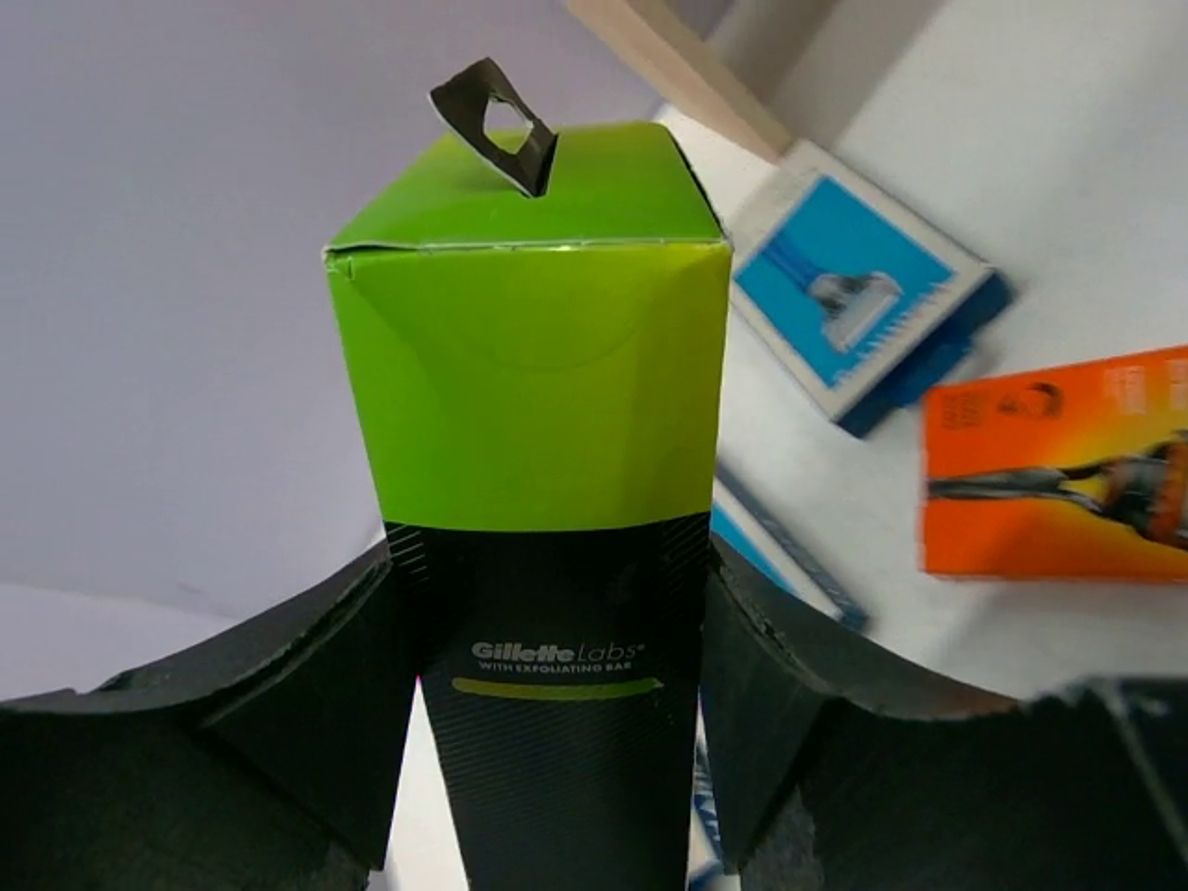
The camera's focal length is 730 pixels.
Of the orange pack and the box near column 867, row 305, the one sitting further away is the box.
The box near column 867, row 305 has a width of 11 centimetres.
